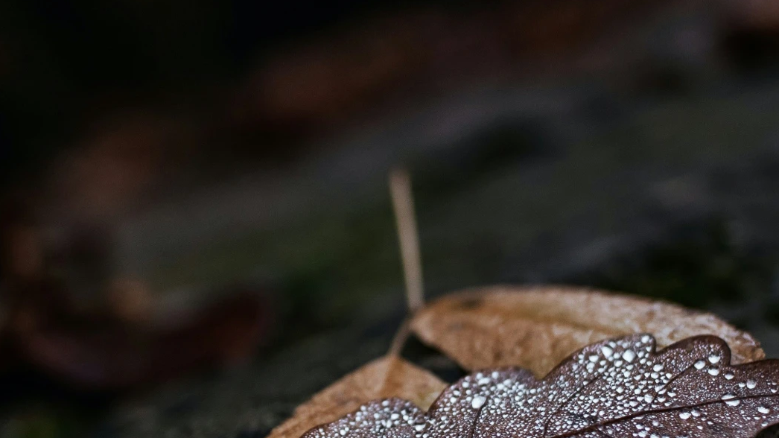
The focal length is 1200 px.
**So how far away from us is the blurred fallen leaf at (556, 326) in this picture, in mm?**
Approximately 214 mm

